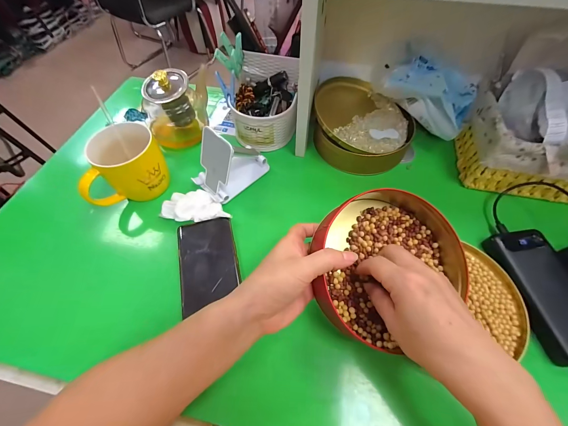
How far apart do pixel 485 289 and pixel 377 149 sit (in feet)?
0.788

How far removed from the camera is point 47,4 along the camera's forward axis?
1.809 m

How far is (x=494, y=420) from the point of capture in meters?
0.168

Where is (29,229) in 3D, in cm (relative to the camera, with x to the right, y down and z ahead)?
(-39.6, 2.6, 39.3)

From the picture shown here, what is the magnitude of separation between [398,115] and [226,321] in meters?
0.431

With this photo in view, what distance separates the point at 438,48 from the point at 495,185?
0.740ft

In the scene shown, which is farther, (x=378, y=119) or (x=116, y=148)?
(x=378, y=119)

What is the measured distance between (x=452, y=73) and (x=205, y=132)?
393 millimetres

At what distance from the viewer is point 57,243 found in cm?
42.4

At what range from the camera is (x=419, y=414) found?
0.268 metres

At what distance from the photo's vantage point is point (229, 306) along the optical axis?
8.73 inches

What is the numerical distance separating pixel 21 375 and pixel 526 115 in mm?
717

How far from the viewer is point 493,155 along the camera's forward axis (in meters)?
0.351

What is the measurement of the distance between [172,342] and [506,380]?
25.9 centimetres

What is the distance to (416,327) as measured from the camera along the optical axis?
19.8cm

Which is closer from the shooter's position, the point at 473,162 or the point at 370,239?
the point at 370,239

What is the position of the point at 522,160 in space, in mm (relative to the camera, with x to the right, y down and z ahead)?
(326, -71, 346)

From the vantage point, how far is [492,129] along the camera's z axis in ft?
1.177

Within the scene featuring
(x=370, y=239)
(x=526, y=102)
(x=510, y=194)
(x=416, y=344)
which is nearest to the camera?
(x=416, y=344)

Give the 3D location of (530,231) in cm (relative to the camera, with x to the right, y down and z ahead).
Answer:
(33.3, 2.4, 34.2)

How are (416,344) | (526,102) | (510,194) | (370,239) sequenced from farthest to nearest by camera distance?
(510,194) → (526,102) → (370,239) → (416,344)

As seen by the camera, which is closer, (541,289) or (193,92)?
(541,289)

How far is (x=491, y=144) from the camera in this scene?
1.166 ft
